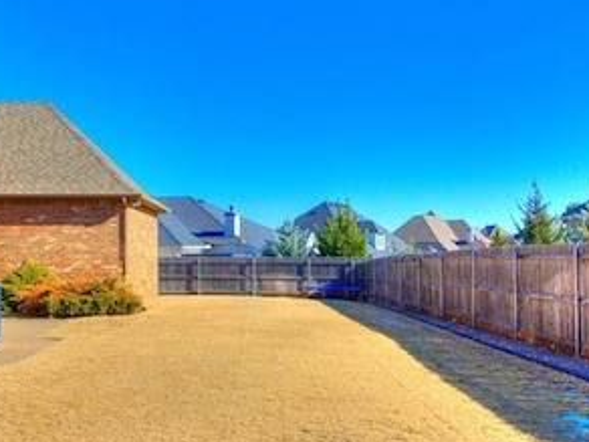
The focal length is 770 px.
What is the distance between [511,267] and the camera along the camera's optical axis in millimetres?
14875

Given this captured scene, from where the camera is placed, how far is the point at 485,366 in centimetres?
1120

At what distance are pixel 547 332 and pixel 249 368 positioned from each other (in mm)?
5440

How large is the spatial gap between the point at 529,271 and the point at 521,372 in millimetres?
3644

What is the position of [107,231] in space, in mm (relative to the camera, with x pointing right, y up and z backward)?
(-5024, -274, -20172)

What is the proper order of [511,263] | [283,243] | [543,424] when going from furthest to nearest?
1. [283,243]
2. [511,263]
3. [543,424]

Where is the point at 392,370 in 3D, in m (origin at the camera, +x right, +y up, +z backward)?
(1.24, -1.95, -10.39)

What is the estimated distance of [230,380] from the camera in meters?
9.24

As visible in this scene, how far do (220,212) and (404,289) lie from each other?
32.7 meters

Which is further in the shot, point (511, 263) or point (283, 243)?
point (283, 243)

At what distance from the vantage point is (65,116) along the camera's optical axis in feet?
77.6

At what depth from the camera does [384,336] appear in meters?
15.0

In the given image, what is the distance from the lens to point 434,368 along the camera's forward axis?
10.8m

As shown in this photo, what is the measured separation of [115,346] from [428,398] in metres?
5.92

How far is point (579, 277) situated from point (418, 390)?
14.2 feet

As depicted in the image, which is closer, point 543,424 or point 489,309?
point 543,424

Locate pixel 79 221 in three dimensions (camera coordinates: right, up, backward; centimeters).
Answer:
(-579, -1, -2013)

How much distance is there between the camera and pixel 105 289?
18.2 metres

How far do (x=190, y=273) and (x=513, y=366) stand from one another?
799 inches

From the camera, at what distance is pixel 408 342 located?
46.4 feet

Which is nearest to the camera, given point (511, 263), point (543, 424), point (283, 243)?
point (543, 424)

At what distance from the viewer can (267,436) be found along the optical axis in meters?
6.43
